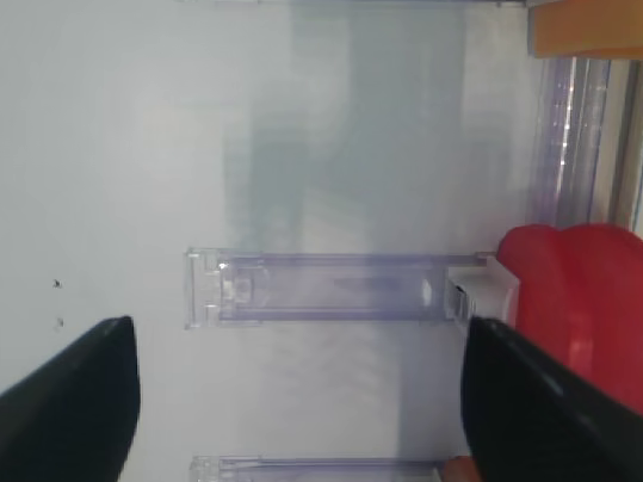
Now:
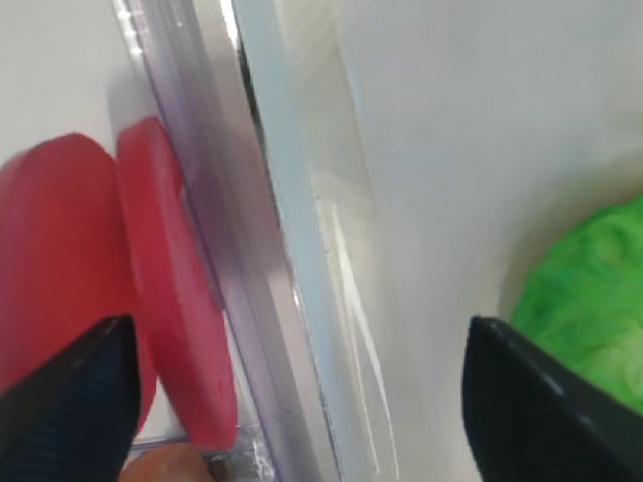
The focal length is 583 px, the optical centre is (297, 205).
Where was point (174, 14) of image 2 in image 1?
[548, 162]
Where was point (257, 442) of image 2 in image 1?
hidden
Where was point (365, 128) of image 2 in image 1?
hidden
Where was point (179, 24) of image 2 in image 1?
[549, 167]
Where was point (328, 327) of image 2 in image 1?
hidden
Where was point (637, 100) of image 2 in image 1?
out of view
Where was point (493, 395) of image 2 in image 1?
on the gripper
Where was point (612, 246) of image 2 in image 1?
out of view
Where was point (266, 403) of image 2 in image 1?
hidden
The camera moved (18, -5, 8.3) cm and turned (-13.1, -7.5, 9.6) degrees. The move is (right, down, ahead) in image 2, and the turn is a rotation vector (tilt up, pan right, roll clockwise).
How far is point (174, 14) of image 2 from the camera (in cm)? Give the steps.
In image 1: (548, 162)
Lens distortion: small
With the camera's turn undone = (548, 162) rotated by (13.1, 7.5, -9.6) degrees = (637, -39)
Shift in x = 637 − 174 = 463 px
Pixels from centre = 637 − 297 = 340 px
Depth = (focal length × move right − pixels from centre × move ahead) / shift = (583 × 18 − 340 × 8.3) / 463 = (10494 − 2822) / 463 = 7672 / 463 = 16.6 cm
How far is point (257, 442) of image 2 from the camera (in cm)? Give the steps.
In image 1: hidden, so can't triangulate
Depth by eye ≈ 23.8 cm
